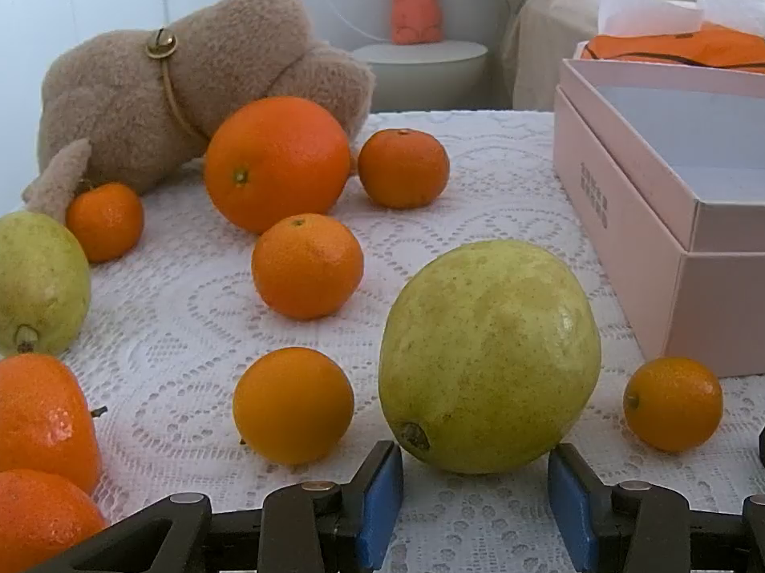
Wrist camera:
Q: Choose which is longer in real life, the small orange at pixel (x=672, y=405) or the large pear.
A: large pear
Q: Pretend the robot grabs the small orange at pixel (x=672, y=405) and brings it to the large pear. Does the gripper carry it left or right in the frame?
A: left
